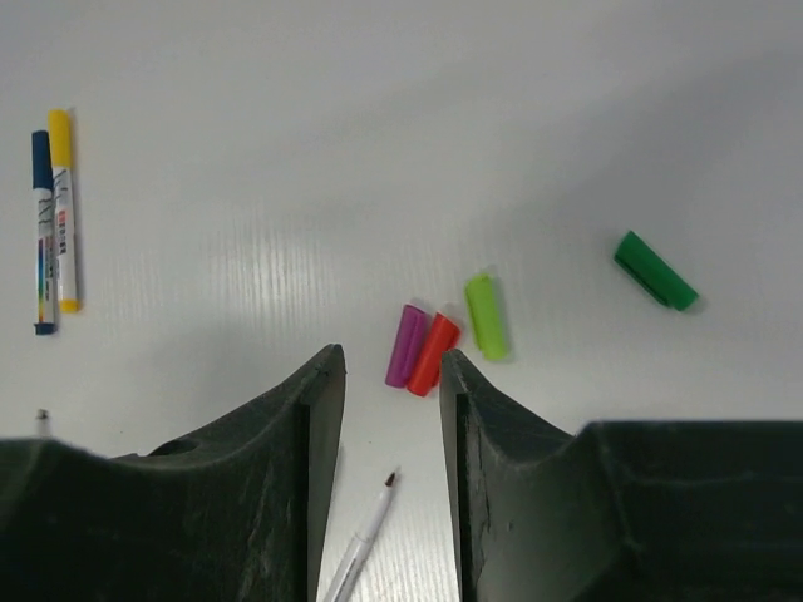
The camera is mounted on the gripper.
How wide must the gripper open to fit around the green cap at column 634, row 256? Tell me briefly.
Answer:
1.4cm or so.
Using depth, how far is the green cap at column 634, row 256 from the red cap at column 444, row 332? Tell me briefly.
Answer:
They're about 9.4cm apart.
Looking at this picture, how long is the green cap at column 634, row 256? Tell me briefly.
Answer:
Approximately 4.0cm.
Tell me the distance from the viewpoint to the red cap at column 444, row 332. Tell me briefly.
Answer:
24.3cm, roughly.
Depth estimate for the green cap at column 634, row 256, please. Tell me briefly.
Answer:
It's 22.2cm away.
